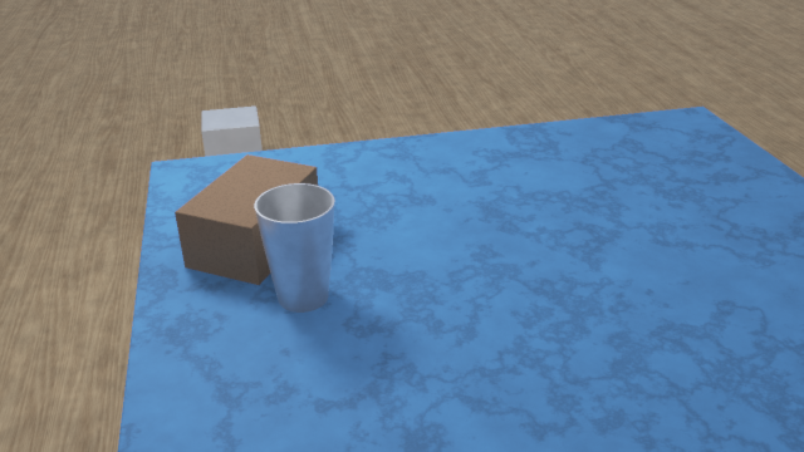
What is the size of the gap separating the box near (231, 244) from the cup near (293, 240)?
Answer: 2.2 centimeters.
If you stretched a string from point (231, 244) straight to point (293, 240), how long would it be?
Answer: 13.1 centimeters.
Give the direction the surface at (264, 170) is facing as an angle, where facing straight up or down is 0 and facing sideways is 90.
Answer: 0°.
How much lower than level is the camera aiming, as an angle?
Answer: 31°.
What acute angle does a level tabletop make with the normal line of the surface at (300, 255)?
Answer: 6°.
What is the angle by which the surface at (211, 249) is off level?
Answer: 90°.
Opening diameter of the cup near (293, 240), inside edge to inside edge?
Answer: 8.5 centimeters.
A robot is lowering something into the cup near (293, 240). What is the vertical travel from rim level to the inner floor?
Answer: 13.0 centimeters.
